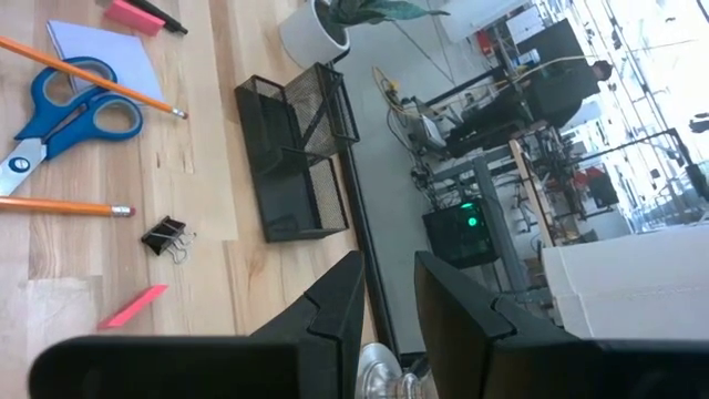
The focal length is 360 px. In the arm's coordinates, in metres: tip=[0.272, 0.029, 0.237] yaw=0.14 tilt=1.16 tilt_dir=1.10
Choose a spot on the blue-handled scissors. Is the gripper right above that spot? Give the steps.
Blue-handled scissors: at (45, 140)
Spot straight below the gripper: (69, 332)
Gap right in the image: about -0.060 m
Gap up in the image: about 0.129 m
Image right, in the arm's axes = (cos(yaw), sin(yaw)) = (cos(0.14), sin(0.14)) = (0.990, 0.140)
Image up, in the arm's axes = (-sin(yaw), cos(yaw)) = (-0.140, 0.990)
Move = gap right * image right + gap up * image up = -0.060 * (0.990, 0.140) + 0.129 * (-0.140, 0.990) = (-0.077, 0.119) m
Goal = tip + move = (0.272, 0.029) + (-0.077, 0.119) = (0.195, 0.148) m
Distance to move = sqrt((-0.077)^2 + 0.119^2) = 0.142 m
Lined up (within 0.02 m)? 0.142 >= 0.02, so no
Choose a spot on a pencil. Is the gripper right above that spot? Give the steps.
Pencil: at (100, 82)
Spot straight below the gripper: (69, 332)
Gap right in the image: about -0.046 m, after correcting for the viewing angle (in raw pixels, the point is right of the landing spot)
Gap up in the image: about 0.193 m
Image right, in the arm's axes = (cos(yaw), sin(yaw)) = (cos(0.14), sin(0.14)) = (0.990, 0.140)
Image up, in the arm's axes = (-sin(yaw), cos(yaw)) = (-0.140, 0.990)
Move = gap right * image right + gap up * image up = -0.046 * (0.990, 0.140) + 0.193 * (-0.140, 0.990) = (-0.073, 0.185) m
Goal = tip + move = (0.272, 0.029) + (-0.073, 0.185) = (0.199, 0.214) m
Distance to move = sqrt((-0.073)^2 + 0.185^2) = 0.199 m
Lined up (within 0.02 m)? 0.199 >= 0.02, so no
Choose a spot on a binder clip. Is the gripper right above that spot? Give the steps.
Binder clip: at (166, 237)
Spot straight below the gripper: (69, 332)
Gap right in the image: about 0.044 m
Gap up in the image: about 0.085 m
Image right, in the arm's axes = (cos(yaw), sin(yaw)) = (cos(0.14), sin(0.14)) = (0.990, 0.140)
Image up, in the arm's axes = (-sin(yaw), cos(yaw)) = (-0.140, 0.990)
Move = gap right * image right + gap up * image up = 0.044 * (0.990, 0.140) + 0.085 * (-0.140, 0.990) = (0.032, 0.090) m
Goal = tip + move = (0.272, 0.029) + (0.032, 0.090) = (0.304, 0.119) m
Distance to move = sqrt(0.032^2 + 0.090^2) = 0.096 m
Lined up (within 0.02 m)? 0.096 >= 0.02, so no
